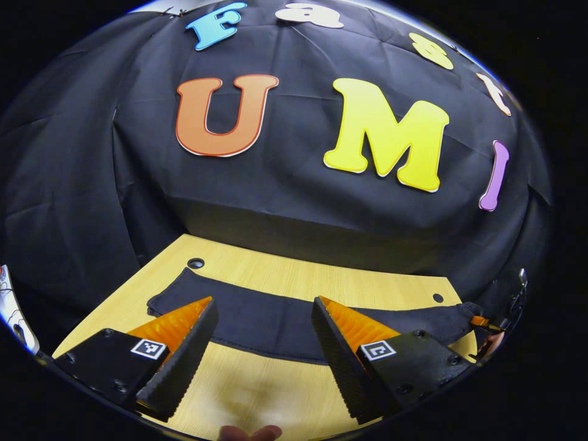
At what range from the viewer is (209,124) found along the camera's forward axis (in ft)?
1.45

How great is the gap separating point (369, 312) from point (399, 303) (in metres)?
0.13

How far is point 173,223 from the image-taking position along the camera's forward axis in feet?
2.09

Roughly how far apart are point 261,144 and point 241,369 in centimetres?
57.5

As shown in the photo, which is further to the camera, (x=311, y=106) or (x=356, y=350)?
(x=311, y=106)

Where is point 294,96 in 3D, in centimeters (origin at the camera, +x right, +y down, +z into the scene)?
(1.4, -35.6, 40.4)

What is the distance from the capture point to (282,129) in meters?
0.45

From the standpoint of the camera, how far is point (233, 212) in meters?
0.56

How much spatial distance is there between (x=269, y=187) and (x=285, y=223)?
129mm

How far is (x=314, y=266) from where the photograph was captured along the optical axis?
626mm

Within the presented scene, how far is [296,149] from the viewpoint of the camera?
18.41 inches

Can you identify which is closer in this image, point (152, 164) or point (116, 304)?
point (116, 304)

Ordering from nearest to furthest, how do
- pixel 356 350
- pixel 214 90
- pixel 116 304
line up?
pixel 356 350 → pixel 116 304 → pixel 214 90

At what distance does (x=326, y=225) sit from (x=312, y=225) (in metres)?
0.04

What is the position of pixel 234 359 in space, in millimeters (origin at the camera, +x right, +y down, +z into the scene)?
(-100, 297, 266)

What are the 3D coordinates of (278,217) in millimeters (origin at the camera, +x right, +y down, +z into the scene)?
(-44, -11, 551)

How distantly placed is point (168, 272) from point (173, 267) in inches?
1.04

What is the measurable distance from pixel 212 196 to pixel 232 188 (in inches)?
2.86

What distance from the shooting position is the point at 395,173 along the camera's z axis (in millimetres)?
468

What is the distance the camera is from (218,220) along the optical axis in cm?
58.2

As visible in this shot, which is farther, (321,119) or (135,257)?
(135,257)

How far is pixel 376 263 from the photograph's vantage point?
0.61 m

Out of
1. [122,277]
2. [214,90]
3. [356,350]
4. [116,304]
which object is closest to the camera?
[356,350]
